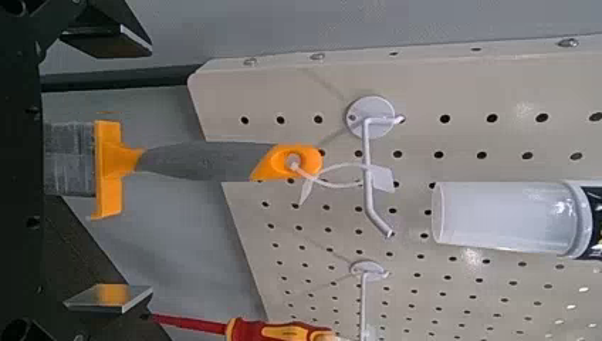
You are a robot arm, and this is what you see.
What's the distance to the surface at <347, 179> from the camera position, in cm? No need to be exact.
Around 25 cm
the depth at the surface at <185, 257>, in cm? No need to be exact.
Around 43 cm
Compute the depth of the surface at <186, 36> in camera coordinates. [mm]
Around 233 mm
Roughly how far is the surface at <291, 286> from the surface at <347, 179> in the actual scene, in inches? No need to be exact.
Around 7 in
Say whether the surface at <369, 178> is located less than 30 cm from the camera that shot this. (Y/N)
Y
